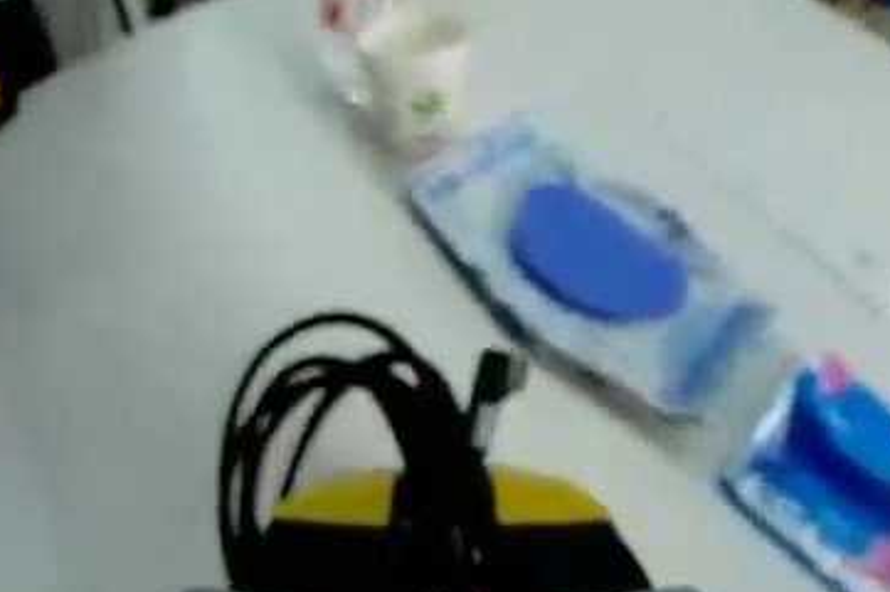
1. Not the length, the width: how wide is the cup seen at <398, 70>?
Just about 5.9cm.
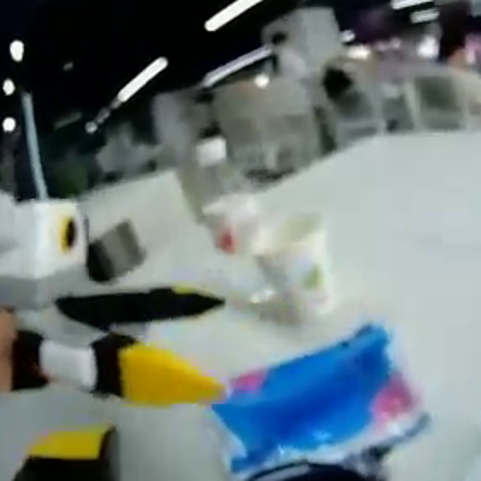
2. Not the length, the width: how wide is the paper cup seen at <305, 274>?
Just about 5.7cm.
